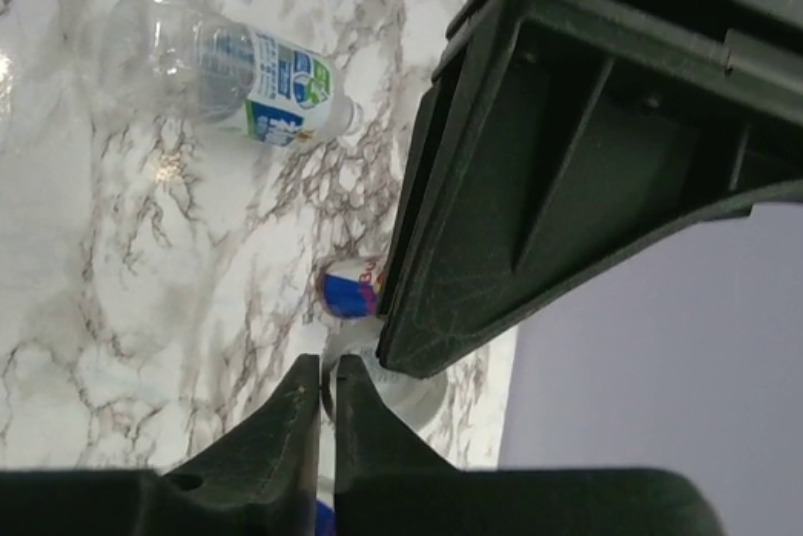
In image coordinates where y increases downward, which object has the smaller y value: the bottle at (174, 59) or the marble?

the bottle

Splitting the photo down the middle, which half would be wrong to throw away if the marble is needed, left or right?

left

